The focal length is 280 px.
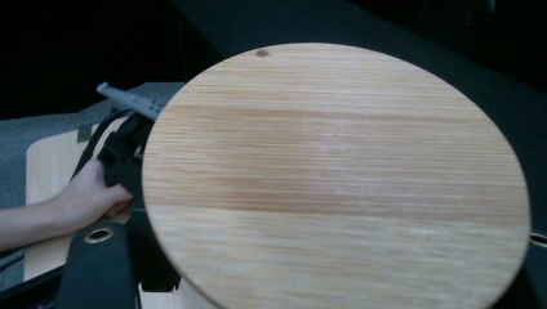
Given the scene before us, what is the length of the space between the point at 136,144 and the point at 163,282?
322 millimetres

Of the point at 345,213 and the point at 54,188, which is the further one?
the point at 54,188

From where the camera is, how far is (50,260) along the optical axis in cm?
34.0

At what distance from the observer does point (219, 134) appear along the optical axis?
0.071 meters

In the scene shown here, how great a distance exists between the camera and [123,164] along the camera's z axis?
33.9 cm

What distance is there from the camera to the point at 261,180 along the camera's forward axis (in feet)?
0.212

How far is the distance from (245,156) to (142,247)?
0.039 m

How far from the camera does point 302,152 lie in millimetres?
69

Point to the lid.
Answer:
[336, 174]

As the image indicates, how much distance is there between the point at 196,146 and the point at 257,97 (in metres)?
0.022

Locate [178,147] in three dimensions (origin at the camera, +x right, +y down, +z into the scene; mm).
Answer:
(-23, -2, 69)

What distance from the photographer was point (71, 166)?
1.402 feet

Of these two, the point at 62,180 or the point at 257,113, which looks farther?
the point at 62,180

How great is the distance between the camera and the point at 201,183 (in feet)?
0.210

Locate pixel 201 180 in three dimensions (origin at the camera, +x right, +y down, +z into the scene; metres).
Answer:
(-0.016, 0.006, 0.064)

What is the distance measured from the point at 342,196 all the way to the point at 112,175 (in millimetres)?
367

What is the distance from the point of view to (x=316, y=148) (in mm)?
70

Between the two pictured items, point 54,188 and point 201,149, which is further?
point 54,188
